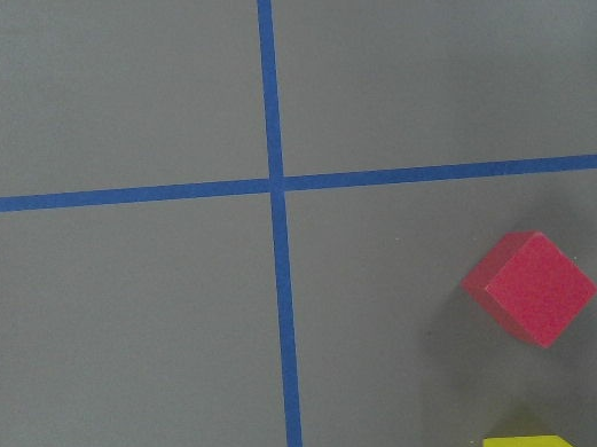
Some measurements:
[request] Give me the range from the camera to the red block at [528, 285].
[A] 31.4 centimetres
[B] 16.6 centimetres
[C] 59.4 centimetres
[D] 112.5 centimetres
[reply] [A]
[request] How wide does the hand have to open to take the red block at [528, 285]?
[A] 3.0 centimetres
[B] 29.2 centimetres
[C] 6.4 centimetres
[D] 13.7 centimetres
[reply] [C]
